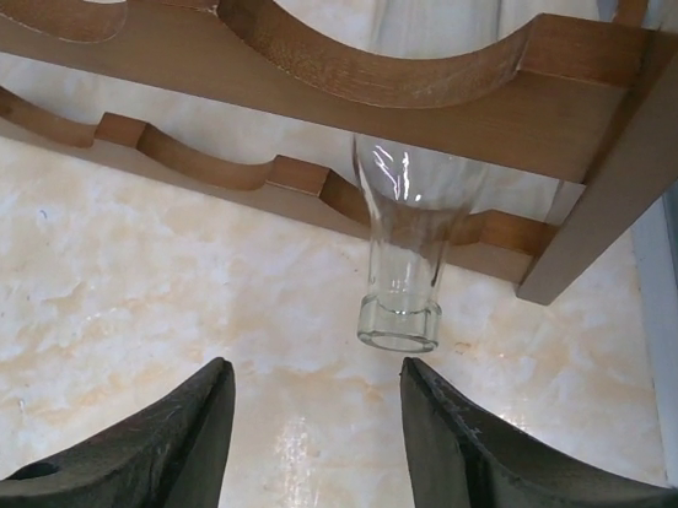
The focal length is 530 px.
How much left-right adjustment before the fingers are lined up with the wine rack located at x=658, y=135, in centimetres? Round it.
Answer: 7 right
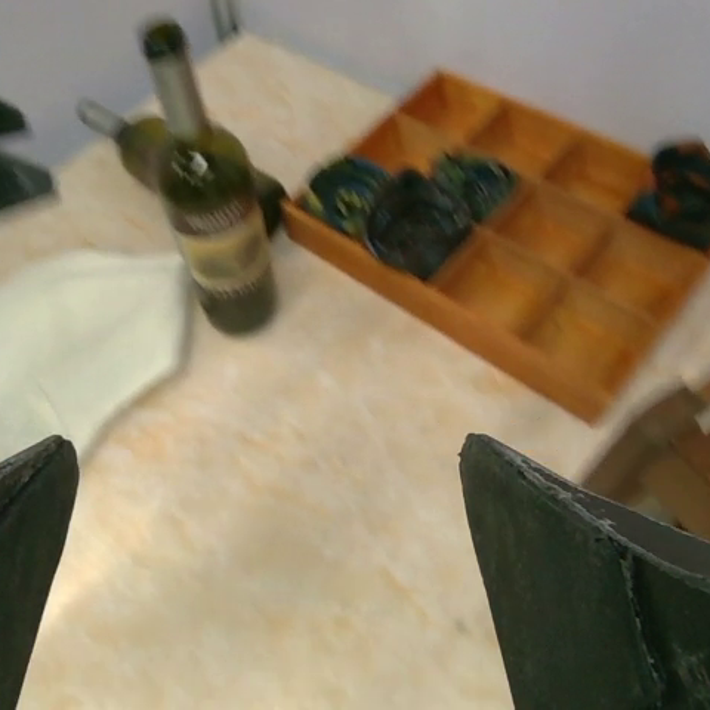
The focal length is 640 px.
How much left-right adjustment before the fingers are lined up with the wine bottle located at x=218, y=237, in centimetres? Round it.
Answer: 5 left
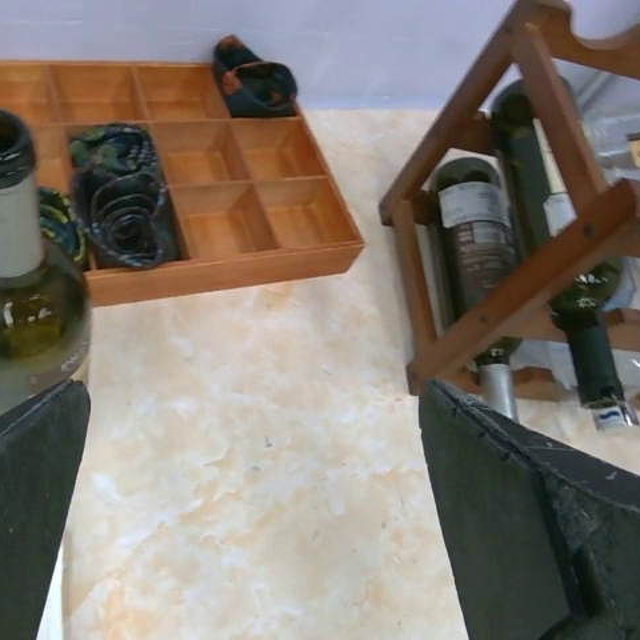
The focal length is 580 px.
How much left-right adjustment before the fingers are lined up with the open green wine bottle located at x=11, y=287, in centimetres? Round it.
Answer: 11 left
